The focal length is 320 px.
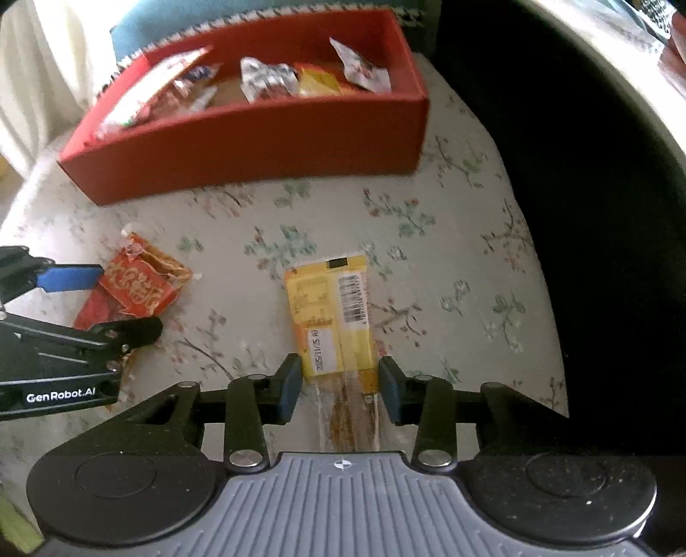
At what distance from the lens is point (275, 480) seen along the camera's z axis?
0.165 ft

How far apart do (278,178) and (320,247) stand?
0.214ft

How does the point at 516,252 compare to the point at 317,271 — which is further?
the point at 516,252

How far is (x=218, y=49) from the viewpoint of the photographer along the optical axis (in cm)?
25.0

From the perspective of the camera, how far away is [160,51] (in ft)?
0.777

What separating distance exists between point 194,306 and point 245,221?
0.221 feet

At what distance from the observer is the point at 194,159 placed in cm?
19.1

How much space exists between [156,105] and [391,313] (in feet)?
0.847

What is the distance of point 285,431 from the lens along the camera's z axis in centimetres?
15.9

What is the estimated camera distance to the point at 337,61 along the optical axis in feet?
0.911

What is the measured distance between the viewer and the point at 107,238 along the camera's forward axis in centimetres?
21.1

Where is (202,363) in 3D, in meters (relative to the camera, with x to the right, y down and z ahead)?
(-0.085, 0.044, 0.177)

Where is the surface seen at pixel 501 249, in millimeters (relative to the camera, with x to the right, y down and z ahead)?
(104, -27, 191)

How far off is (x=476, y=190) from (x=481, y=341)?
0.109 metres

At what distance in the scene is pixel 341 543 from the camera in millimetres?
37

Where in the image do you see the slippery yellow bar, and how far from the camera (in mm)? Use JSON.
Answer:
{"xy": [332, 317], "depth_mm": 146}

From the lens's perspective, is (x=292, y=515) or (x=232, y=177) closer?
(x=292, y=515)

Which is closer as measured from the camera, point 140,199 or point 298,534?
point 298,534
